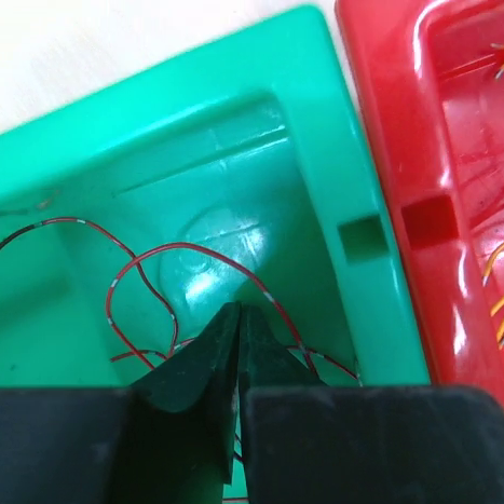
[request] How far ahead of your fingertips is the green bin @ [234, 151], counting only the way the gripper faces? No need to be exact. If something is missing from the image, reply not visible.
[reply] 4 cm.
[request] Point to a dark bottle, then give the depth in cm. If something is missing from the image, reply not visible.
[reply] not visible
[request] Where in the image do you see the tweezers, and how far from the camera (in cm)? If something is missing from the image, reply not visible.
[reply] not visible
